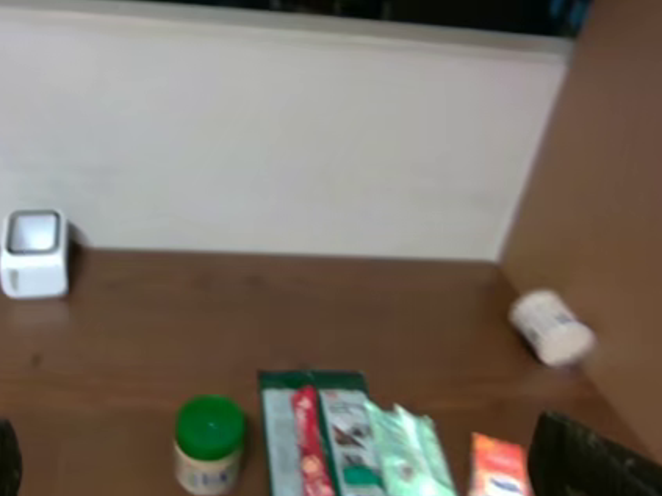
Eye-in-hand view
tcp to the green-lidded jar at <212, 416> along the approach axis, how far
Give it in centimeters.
~32.1 cm

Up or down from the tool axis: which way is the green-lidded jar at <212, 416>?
down

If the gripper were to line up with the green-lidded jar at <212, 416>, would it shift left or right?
left

